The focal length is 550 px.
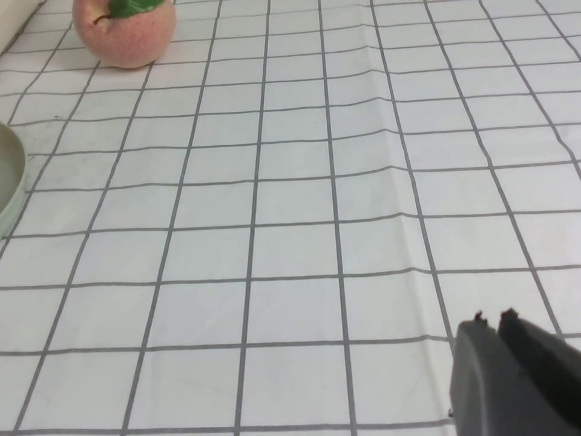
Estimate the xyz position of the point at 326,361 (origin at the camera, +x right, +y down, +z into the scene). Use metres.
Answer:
(0.016, 0.065, 0.247)

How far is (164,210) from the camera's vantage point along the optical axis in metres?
0.332

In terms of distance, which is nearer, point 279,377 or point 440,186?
point 279,377

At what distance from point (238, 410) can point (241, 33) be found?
1.195 ft

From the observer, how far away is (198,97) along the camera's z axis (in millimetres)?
426

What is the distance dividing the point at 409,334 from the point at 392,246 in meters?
0.056

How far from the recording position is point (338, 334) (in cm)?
25.7

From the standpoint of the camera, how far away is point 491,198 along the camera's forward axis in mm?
315

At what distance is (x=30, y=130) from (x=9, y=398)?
0.229 meters

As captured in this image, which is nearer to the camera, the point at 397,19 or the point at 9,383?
the point at 9,383

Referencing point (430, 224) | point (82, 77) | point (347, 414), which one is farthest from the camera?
point (82, 77)

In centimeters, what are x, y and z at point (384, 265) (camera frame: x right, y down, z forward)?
(4.9, 2.5, 28.5)

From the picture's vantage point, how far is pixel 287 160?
35.7cm

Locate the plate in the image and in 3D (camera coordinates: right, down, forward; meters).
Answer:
(2, 163), at (-0.195, -0.037, 0.371)

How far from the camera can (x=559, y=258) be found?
27.9 centimetres

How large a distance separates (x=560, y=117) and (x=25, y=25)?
1.630 ft

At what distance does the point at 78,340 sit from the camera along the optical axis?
10.55 inches

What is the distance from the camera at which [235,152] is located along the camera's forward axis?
369 millimetres
